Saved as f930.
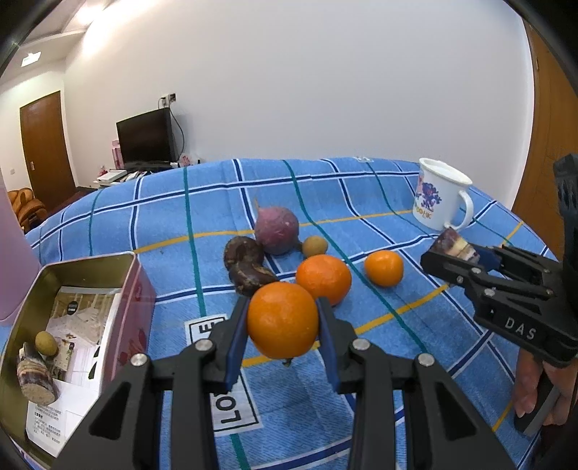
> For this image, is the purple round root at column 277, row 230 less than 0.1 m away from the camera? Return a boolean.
false
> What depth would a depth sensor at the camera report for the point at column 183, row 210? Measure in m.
0.263 m
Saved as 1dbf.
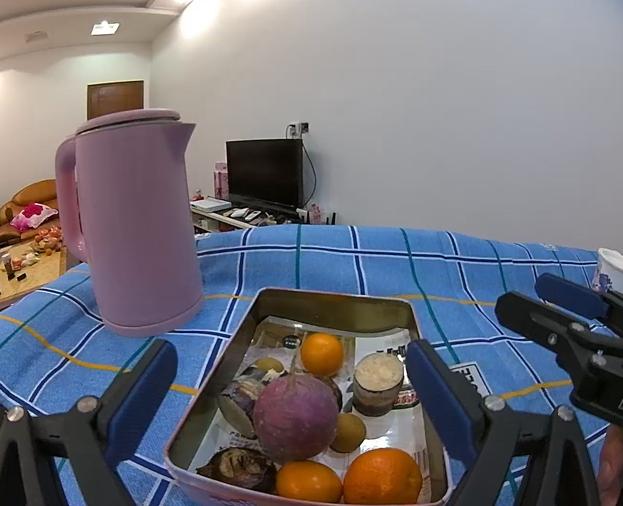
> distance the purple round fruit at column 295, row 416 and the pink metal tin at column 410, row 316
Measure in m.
0.167 m
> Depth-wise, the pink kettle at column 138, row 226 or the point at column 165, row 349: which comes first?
the point at column 165, row 349
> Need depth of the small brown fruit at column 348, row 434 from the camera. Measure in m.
0.162 m
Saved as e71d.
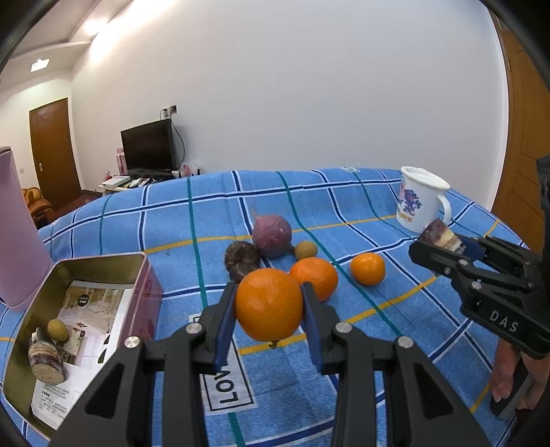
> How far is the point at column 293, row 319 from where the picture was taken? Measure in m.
0.095 m
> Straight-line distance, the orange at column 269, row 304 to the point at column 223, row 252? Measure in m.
0.168 m
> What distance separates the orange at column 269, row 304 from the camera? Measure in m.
0.094 m
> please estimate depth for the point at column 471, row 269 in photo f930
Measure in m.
0.102 m
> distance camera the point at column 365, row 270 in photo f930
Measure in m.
0.215 m
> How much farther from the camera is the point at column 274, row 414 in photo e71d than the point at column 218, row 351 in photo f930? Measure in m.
0.030 m
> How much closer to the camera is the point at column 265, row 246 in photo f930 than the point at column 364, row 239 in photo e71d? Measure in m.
0.062 m
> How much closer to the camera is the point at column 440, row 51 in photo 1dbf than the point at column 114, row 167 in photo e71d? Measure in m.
0.965 m
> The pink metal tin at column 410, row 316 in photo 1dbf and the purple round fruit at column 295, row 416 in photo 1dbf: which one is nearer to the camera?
the purple round fruit
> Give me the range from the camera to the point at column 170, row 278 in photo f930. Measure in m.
0.201 m
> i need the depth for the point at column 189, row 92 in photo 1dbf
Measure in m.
2.603 m
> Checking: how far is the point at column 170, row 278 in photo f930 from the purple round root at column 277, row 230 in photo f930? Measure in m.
0.119 m
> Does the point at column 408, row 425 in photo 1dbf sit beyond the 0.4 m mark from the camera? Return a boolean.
false
